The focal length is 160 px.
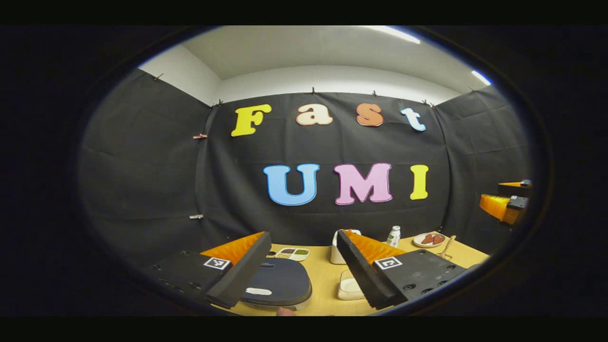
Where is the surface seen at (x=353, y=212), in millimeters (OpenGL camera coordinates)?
(291, -277, -833)

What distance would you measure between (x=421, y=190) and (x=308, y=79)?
124.7cm

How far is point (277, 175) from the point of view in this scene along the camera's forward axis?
0.868m

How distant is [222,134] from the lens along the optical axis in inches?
35.67

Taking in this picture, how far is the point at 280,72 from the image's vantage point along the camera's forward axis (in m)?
1.027

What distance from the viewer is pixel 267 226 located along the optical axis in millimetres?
848

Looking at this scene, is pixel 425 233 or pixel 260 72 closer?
pixel 425 233

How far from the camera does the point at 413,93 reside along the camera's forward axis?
3.138 feet

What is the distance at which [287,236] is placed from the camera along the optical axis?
2.782 ft

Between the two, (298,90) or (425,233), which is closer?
(425,233)

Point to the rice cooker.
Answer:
(280, 280)

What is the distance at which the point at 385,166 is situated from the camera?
2.696 ft

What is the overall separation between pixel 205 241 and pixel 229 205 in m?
0.405

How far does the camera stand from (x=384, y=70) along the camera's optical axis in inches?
39.82

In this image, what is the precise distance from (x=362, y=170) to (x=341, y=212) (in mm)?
302

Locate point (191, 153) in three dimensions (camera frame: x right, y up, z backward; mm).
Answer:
(-781, 143, -828)

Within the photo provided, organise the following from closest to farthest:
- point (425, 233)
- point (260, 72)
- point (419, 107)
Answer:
1. point (425, 233)
2. point (419, 107)
3. point (260, 72)

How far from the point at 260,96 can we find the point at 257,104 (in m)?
0.085

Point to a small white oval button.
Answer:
(259, 290)
